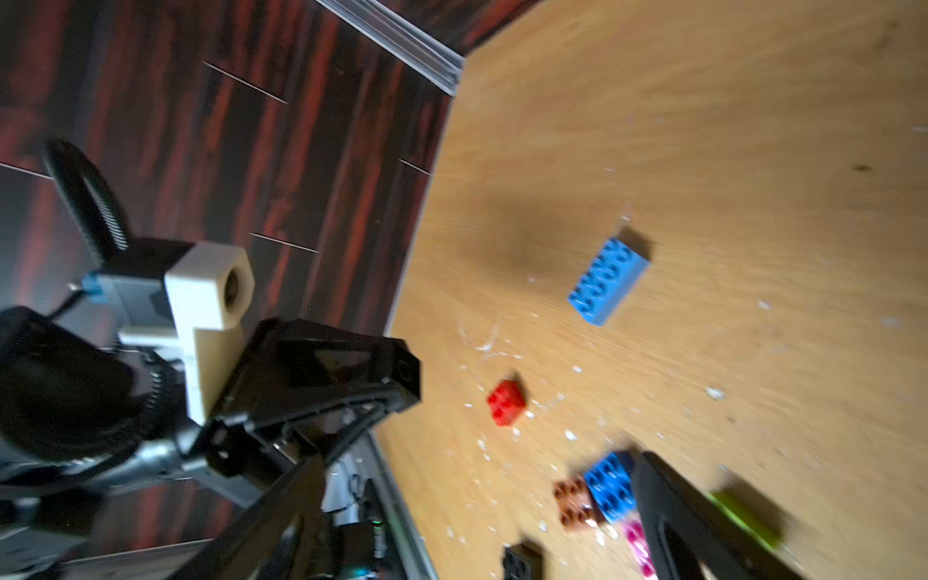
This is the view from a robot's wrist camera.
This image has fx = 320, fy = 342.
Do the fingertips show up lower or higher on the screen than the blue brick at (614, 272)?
Lower
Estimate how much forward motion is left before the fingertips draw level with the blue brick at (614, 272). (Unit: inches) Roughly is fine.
7 in
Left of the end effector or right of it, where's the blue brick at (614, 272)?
Right
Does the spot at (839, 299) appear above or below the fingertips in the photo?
Above
